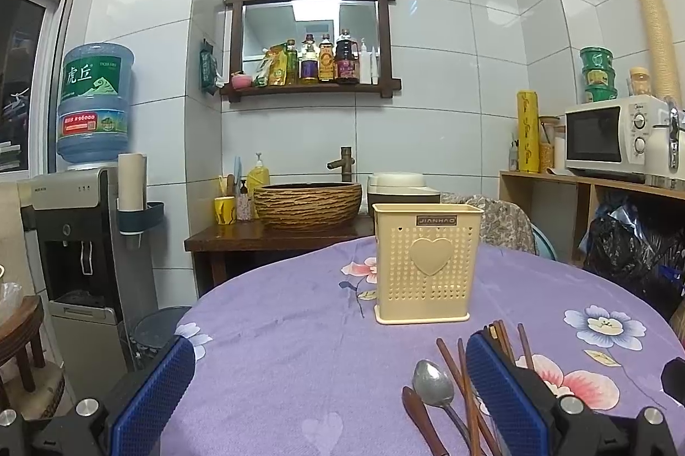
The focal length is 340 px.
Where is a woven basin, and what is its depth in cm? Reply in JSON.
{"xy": [315, 205], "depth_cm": 103.3}
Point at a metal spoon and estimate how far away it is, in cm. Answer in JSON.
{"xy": [431, 384], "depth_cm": 28.3}
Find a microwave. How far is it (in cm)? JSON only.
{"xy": [605, 136], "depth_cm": 79.8}
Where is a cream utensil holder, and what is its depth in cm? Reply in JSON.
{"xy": [428, 245], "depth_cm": 41.0}
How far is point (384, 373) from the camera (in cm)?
32.9
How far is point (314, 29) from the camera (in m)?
1.304
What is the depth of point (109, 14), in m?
0.880
